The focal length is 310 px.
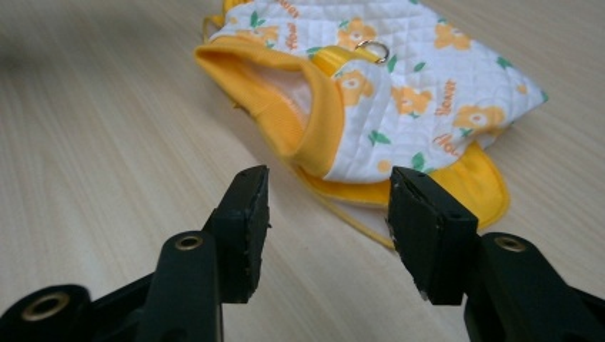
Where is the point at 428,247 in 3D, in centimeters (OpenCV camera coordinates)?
(3.0, 1.8, 7.4)

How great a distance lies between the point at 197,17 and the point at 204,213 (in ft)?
0.636

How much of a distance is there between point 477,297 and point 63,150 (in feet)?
0.784

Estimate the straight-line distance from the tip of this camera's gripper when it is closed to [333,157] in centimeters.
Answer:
5.6

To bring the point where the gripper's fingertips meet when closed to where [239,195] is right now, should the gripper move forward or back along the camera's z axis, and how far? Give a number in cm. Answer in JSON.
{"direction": "back", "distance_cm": 3.2}

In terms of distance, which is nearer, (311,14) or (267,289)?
(267,289)

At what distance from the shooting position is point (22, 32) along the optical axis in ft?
0.864

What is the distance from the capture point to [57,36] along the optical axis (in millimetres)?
261

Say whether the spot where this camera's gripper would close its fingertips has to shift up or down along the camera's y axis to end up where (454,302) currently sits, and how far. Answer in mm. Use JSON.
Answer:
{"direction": "down", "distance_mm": 25}

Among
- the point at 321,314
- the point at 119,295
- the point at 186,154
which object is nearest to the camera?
the point at 119,295

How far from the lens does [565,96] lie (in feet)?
0.776

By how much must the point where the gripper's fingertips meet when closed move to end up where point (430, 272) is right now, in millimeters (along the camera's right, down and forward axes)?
(21, 18, -39)

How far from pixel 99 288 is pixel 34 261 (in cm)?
4.1

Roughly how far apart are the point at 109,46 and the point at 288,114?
7.11 inches

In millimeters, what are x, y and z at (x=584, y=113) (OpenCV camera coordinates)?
(209, -42, 228)

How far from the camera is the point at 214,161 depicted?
19.9 centimetres

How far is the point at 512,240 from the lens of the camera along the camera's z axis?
0.066 meters

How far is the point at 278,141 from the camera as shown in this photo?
7.07 inches

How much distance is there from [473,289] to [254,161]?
151 millimetres

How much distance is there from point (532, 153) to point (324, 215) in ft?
0.492

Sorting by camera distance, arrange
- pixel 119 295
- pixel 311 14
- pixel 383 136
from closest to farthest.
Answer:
pixel 119 295
pixel 383 136
pixel 311 14

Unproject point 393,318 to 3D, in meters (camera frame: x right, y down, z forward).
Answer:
(0.045, 0.073, 0.152)

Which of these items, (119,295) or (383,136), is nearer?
(119,295)

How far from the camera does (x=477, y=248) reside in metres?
0.067

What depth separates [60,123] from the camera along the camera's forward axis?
21.3 cm

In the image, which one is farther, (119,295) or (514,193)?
(514,193)

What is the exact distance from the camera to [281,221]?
0.178 m
